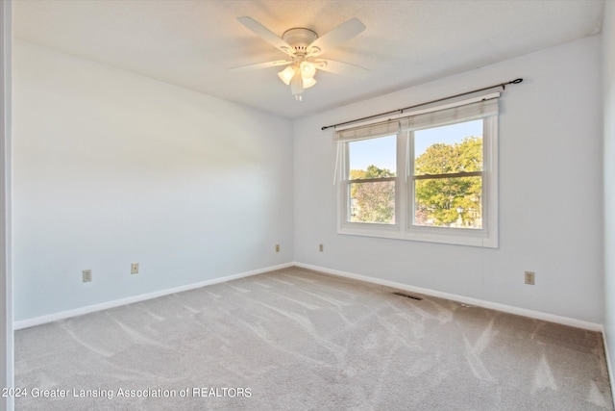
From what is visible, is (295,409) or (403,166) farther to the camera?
(403,166)

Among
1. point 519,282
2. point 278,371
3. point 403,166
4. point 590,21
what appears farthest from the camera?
point 403,166

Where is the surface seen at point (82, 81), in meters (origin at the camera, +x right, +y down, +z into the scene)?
(-2.15, -1.19, 2.79)

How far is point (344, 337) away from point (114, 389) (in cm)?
155

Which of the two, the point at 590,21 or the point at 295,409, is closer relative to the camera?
the point at 295,409

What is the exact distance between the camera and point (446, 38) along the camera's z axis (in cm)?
244

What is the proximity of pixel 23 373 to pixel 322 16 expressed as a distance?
3075 mm

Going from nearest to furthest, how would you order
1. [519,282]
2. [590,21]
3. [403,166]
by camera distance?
[590,21] < [519,282] < [403,166]

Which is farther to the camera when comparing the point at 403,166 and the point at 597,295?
the point at 403,166

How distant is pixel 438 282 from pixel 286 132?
3.13 metres

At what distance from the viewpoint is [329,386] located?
1721 millimetres

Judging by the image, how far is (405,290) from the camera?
3.52 meters

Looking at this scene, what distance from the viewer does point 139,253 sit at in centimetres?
319

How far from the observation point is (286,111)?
4395 mm

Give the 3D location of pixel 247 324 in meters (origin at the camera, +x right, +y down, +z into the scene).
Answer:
(-0.53, 1.05, 2.56)

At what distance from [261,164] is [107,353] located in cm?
299

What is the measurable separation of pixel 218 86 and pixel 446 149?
272 cm

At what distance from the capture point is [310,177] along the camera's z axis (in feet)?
15.2

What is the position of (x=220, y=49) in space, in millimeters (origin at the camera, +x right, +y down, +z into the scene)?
(-766, -1371, 2570)

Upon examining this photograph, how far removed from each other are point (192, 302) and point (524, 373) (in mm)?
2878

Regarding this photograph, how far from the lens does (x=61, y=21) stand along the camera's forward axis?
221 centimetres

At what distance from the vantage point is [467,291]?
3084 mm

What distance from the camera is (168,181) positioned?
342 cm
